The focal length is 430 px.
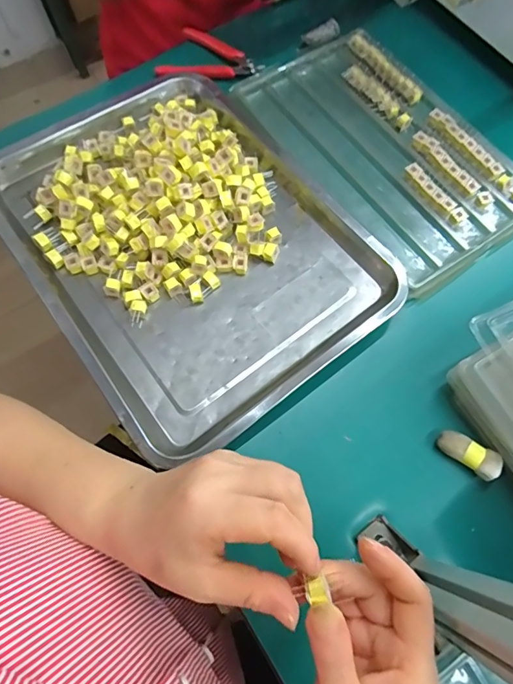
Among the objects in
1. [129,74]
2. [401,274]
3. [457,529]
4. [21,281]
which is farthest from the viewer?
[21,281]

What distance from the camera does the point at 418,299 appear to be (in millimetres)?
423

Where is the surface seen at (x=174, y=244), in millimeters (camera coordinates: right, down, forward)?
(-74, -89, 394)

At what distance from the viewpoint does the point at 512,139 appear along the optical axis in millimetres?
514

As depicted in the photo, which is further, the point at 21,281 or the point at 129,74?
the point at 21,281

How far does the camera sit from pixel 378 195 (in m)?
0.473

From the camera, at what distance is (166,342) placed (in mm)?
402

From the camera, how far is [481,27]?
50.3 centimetres

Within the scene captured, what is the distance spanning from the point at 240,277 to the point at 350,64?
0.325 m

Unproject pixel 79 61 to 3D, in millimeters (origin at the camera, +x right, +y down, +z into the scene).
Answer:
(-621, -989, 1511)

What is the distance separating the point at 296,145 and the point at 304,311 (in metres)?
0.213

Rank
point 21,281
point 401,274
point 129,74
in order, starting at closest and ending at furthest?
1. point 401,274
2. point 129,74
3. point 21,281

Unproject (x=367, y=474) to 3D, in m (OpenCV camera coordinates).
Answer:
(0.096, 0.113, 0.373)

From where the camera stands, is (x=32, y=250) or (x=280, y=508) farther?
(x=32, y=250)

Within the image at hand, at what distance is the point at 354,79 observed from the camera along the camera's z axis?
1.672 ft

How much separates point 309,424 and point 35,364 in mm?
1056

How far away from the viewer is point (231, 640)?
0.407 m

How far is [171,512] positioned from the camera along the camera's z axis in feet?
0.704

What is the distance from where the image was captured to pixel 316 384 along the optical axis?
15.55 inches

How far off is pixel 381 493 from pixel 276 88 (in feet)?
1.535

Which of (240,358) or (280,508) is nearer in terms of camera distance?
(280,508)

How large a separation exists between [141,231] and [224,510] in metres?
0.293
